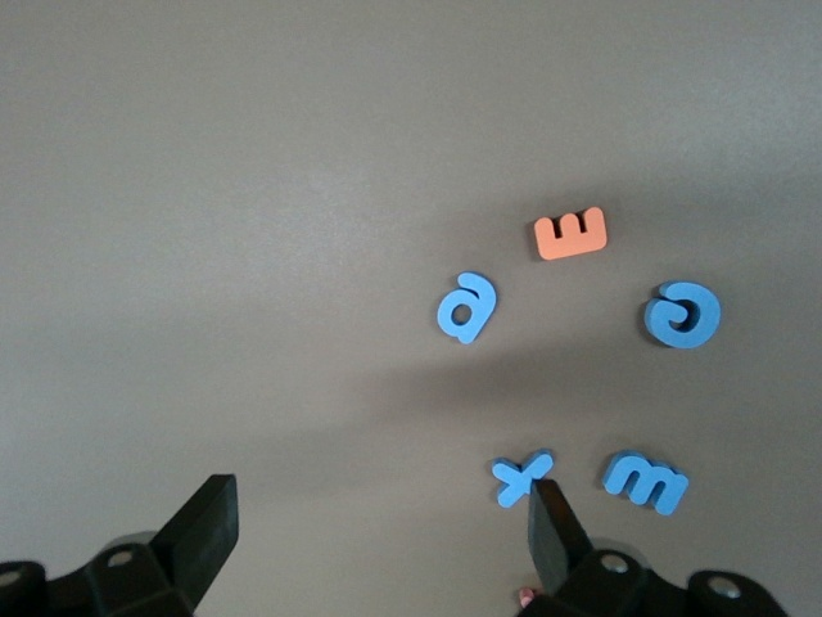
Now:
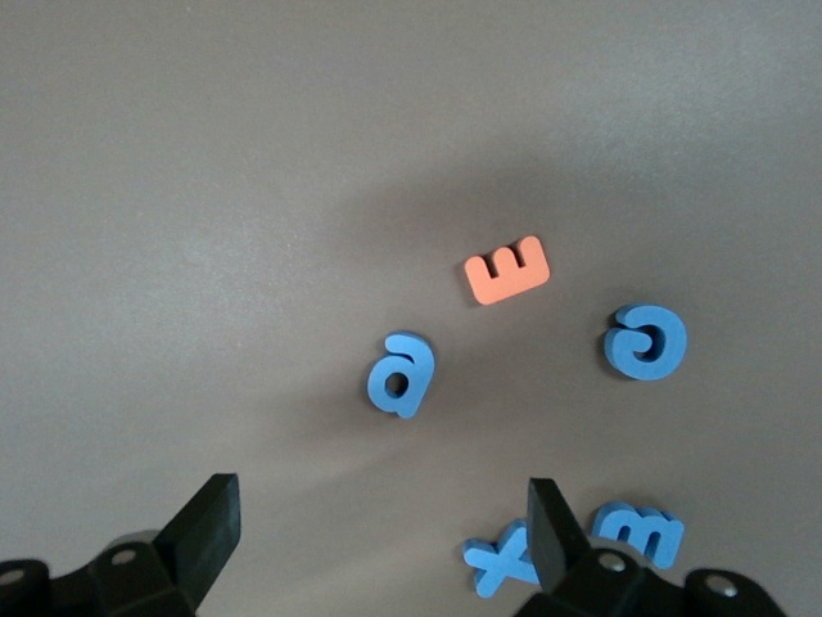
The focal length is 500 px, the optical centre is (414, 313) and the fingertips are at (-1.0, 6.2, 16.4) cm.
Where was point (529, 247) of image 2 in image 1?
[593, 217]
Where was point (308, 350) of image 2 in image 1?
[394, 275]
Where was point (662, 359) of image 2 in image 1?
[694, 331]
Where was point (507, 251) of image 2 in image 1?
[573, 217]
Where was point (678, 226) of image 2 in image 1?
[731, 218]
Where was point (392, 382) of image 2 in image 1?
[458, 312]
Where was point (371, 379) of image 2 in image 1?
[441, 307]
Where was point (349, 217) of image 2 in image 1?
[446, 172]
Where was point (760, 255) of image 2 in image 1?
[804, 254]
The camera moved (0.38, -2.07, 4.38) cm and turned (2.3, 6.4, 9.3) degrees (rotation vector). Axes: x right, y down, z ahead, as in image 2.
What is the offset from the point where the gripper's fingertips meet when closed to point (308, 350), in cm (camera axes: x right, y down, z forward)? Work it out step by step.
Same point in image 1: (394, 275)
Lens distortion: small
With the camera's turn undone = (394, 275) rotated by (-2.3, -6.4, -9.3) degrees = (334, 303)
Shift in y = 303 − 350 = -47 px
Pixels from centre = 303 − 313 = -10 px
Depth = (focal length × move down − pixels from centre × move ahead) / shift = (500 × (-2.07) − (-10) × 4.38) / (-47) = (-1035 − (-43.8)) / (-47) = -991.2 / (-47) = 21.1 cm
Right of the camera = (x − centre x) × depth / focal length = (308 − 414) × 21.1 / 500 = -4.5 cm
Down from the camera = (y − centre y) × depth / focal length = (350 − 313) × 21.1 / 500 = 1.6 cm
Offset = (right, down, depth) − fingertips = (-4.5, 1.6, 21.1) − (-1.0, 6.2, 16.4) = (-3.5, -4.6, 4.7) cm
Between the fingers? no
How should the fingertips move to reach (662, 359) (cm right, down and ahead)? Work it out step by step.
Same point in image 1: (694, 331)
Lens distortion: small
With the camera's turn undone = (694, 331) rotated by (-2.3, -6.4, -9.3) degrees = (626, 311)
Shift in y = 311 − 359 = -48 px
Pixels from centre = 311 − 313 = -2 px
Depth = (focal length × move down − pixels from centre × move ahead) / shift = (500 × (-2.07) − (-2) × 4.38) / (-48) = (-1035 − (-8.76)) / (-48) = -1026.24 / (-48) = 21.4 cm
Right of the camera = (x − centre x) × depth / focal length = (662 − 414) × 21.4 / 500 = 10.6 cm
Down from the camera = (y − centre y) × depth / focal length = (359 − 313) × 21.4 / 500 = 2.0 cm
Offset = (right, down, depth) − fingertips = (10.6, 2.0, 21.4) − (-1.0, 6.2, 16.4) = (11.6, -4.2, 5.0) cm
Between the fingers? no
